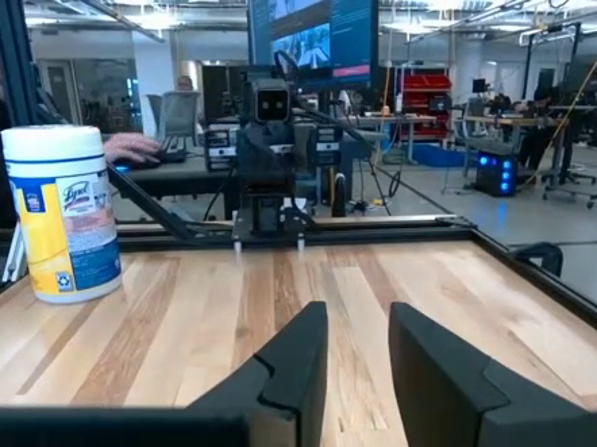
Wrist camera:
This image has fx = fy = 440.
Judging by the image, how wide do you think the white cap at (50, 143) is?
About 4.2 centimetres.
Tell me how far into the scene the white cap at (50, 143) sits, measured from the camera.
About 49.5 centimetres.
